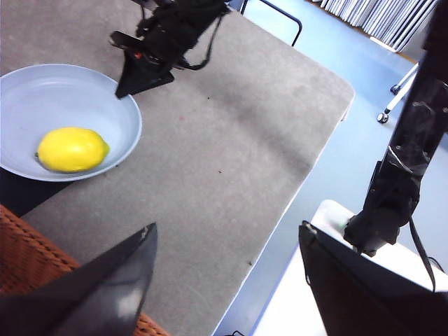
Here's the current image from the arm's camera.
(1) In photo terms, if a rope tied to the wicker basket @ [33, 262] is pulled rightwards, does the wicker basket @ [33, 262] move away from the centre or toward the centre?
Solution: Toward the centre.
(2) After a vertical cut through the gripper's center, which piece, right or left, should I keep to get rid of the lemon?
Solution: Right.
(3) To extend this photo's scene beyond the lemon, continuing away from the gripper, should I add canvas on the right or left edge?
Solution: Left.
